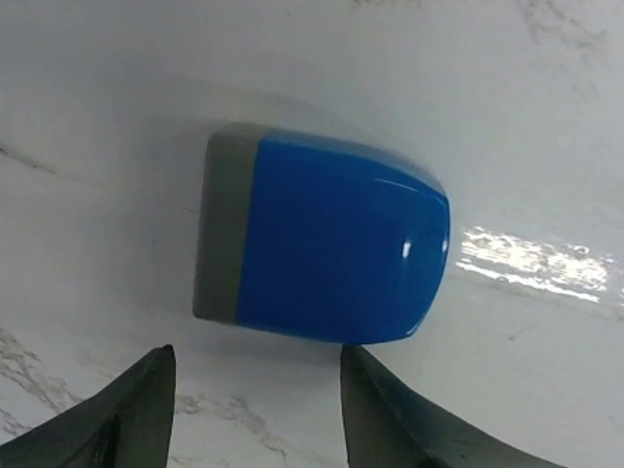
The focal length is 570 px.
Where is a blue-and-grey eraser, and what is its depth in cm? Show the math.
Position in the image: (320, 237)
Endpoints: (199, 217), (446, 261)
Apparent size = √((446 - 199)² + (261 - 217)²) = 251 px
True size ≈ 5.3 cm
Depth = focal length · true size / apparent size = 570 · 5.3 / 251 = 12.0 cm
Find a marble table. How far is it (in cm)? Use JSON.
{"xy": [544, 67], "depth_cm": 11.6}
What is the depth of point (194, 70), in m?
0.129
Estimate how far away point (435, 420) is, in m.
0.094
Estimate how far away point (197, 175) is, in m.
0.139
